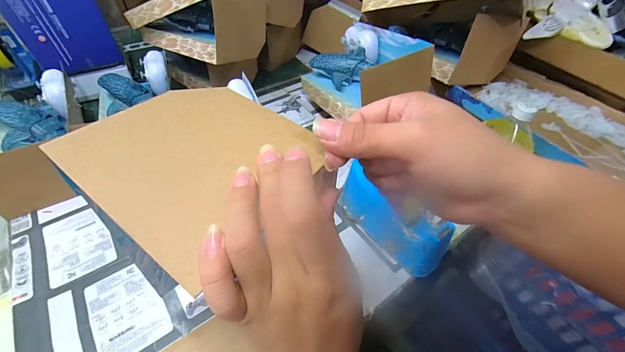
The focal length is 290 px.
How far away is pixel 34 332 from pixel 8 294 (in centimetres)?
8.5

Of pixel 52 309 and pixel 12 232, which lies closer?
pixel 52 309

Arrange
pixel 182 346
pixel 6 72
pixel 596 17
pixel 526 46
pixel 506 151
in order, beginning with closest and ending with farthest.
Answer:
pixel 506 151
pixel 182 346
pixel 596 17
pixel 526 46
pixel 6 72

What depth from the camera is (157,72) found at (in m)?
0.637

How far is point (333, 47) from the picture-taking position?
2.893 feet

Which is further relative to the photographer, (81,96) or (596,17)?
(81,96)

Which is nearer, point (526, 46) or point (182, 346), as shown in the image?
point (182, 346)

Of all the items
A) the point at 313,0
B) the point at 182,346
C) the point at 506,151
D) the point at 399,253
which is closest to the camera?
the point at 506,151

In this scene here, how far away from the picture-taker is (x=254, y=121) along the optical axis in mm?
215

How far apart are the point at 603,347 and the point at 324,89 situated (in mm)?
670

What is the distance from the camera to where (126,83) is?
2.091ft

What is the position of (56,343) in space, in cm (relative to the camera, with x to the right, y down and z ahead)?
(-33.8, 22.1, 37.8)

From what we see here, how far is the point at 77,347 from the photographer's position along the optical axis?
1.242 feet

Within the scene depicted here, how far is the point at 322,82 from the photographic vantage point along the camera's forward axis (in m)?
0.668

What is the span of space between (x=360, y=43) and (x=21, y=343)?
29.77 inches

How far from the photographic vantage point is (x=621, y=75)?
0.516 meters

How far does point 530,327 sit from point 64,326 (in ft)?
2.601

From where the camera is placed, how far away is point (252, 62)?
2.545 ft

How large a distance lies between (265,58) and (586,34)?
0.721 metres

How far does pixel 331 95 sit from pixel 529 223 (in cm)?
49.7

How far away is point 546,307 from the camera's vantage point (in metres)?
0.519

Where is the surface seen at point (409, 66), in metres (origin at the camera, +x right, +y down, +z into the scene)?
(0.170, -0.192, 0.501)

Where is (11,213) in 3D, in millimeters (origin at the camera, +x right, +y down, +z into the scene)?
(-526, 66, 500)
